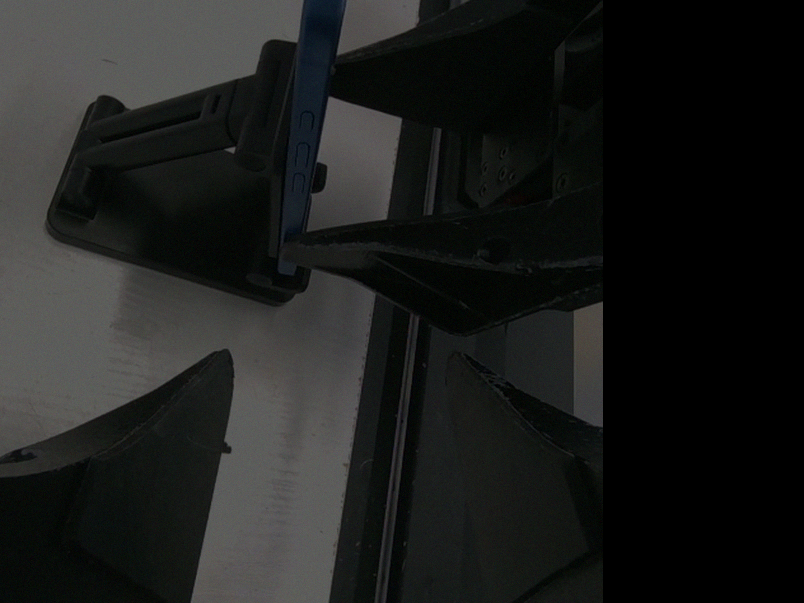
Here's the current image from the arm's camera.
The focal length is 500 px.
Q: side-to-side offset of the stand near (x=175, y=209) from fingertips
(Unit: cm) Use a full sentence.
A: The sideways correction needed to align the end effector with the stand near (x=175, y=209) is 7.7 cm to the left.
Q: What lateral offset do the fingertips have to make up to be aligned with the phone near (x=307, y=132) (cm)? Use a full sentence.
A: The left/right displacement of the phone near (x=307, y=132) relative to the tool tip is 0.8 cm to the left.
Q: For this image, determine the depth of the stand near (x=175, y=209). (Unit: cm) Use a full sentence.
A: From the lens, the stand near (x=175, y=209) is about 23.2 cm away.
